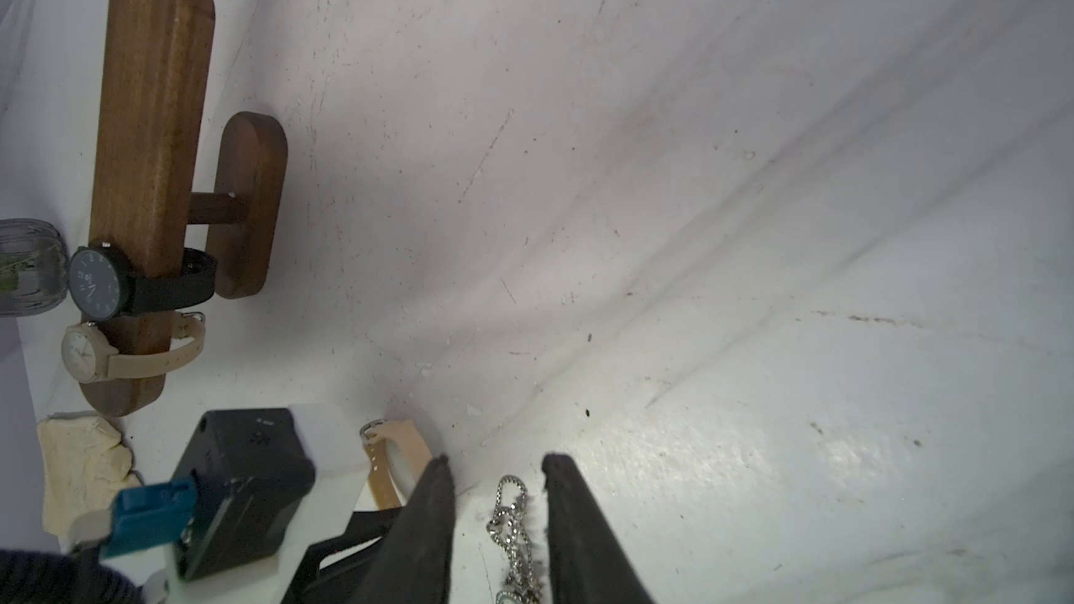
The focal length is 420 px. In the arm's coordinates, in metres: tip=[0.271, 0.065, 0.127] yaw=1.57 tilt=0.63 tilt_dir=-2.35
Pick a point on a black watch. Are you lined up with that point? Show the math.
Black watch: at (109, 290)
Where the gripper would land if lowered straight down: (611, 349)
Offset right in the image ≈ -0.259 m
Offset up in the image ≈ 0.019 m
Image right, in the arm's axes = (cos(yaw), sin(yaw)) = (cos(1.57), sin(1.57)) = (0.001, 1.000)
Image up, in the arm's axes = (-sin(yaw), cos(yaw)) = (-1.000, 0.001)
Move = offset right × image right + offset up × image up = -0.259 × (0.001, 1.000) + 0.019 × (-1.000, 0.001) = (-0.019, -0.259) m
Goal = tip + move = (0.271, 0.065) + (-0.019, -0.259) = (0.252, -0.194) m
Length of the move = √((-0.019)² + (-0.259)²) = 0.260 m
Lined up (within 0.02 m)? 0.260 ≥ 0.02, so no
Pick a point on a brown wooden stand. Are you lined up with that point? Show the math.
Brown wooden stand: at (146, 205)
Where the gripper would land if lowered straight down: (611, 349)
Offset right in the image ≈ -0.236 m
Offset up in the image ≈ 0.064 m
Image right, in the arm's axes = (cos(yaw), sin(yaw)) = (cos(1.57), sin(1.57)) = (0.001, 1.000)
Image up, in the arm's axes = (-sin(yaw), cos(yaw)) = (-1.000, 0.001)
Move = offset right × image right + offset up × image up = -0.236 × (0.001, 1.000) + 0.064 × (-1.000, 0.001) = (-0.064, -0.236) m
Goal = tip + move = (0.271, 0.065) + (-0.064, -0.236) = (0.207, -0.171) m
Length of the move = √((-0.064)² + (-0.236)²) = 0.245 m
Lined up (within 0.02 m)? 0.245 ≥ 0.02, so no
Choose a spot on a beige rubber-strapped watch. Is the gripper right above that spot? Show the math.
Beige rubber-strapped watch: at (92, 360)
Where the gripper would land if lowered straight down: (611, 349)
Offset right in the image ≈ -0.274 m
Offset up in the image ≈ -0.020 m
Image right, in the arm's axes = (cos(yaw), sin(yaw)) = (cos(1.57), sin(1.57)) = (0.001, 1.000)
Image up, in the arm's axes = (-sin(yaw), cos(yaw)) = (-1.000, 0.001)
Move = offset right × image right + offset up × image up = -0.274 × (0.001, 1.000) + (-0.020) × (-1.000, 0.001) = (0.020, -0.274) m
Goal = tip + move = (0.271, 0.065) + (0.020, -0.274) = (0.291, -0.209) m
Length of the move = √(0.020² + (-0.274)²) = 0.275 m
Lined up (within 0.02 m)? 0.275 ≥ 0.02, so no
